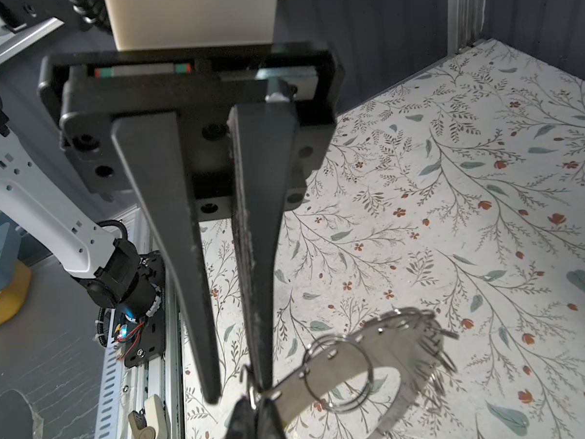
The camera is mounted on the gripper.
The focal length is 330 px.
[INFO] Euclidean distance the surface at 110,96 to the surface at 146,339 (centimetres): 49
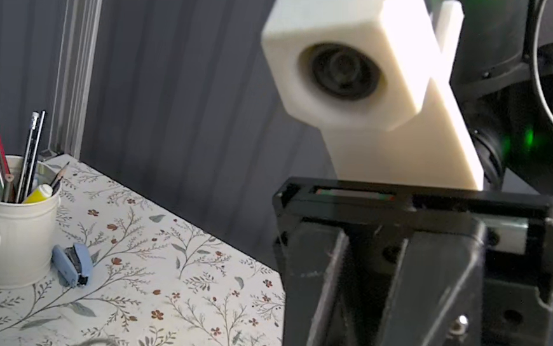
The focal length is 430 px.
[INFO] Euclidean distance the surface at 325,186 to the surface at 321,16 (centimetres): 8
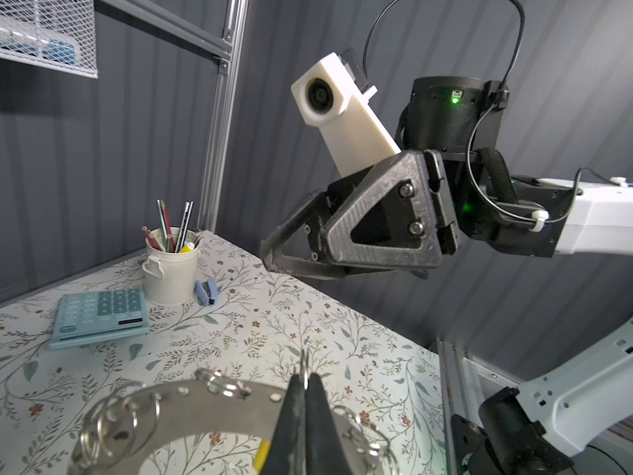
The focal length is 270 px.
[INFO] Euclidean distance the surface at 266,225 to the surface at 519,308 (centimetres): 65
